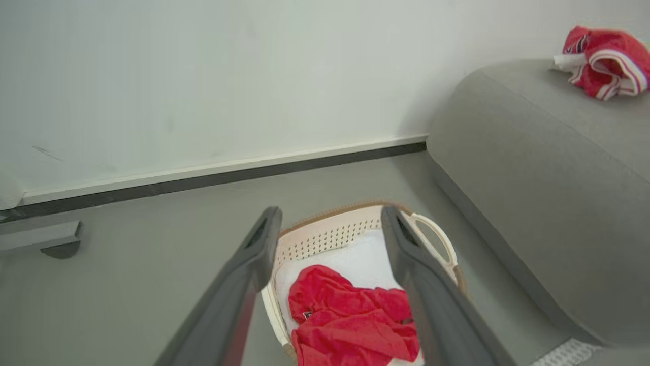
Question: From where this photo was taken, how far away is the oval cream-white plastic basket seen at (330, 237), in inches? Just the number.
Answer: 19.5

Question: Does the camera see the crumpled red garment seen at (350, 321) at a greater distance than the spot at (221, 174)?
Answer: No.

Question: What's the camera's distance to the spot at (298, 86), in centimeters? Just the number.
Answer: 57.4

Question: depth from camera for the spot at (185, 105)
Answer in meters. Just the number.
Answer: 0.526

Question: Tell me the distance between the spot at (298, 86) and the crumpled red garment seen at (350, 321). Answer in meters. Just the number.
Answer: 0.497

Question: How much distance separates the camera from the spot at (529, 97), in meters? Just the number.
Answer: 0.441

